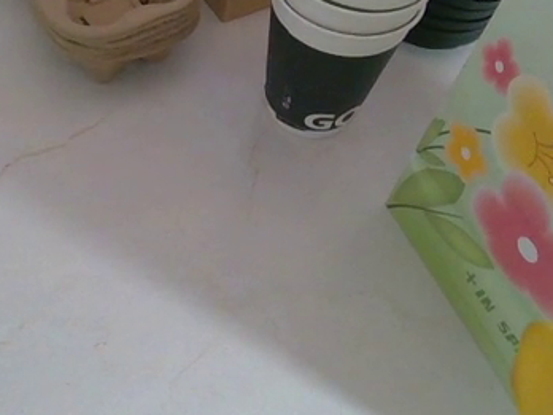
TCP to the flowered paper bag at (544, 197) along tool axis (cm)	15.3
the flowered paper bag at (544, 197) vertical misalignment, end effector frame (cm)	6.8 down
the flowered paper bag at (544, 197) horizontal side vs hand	right
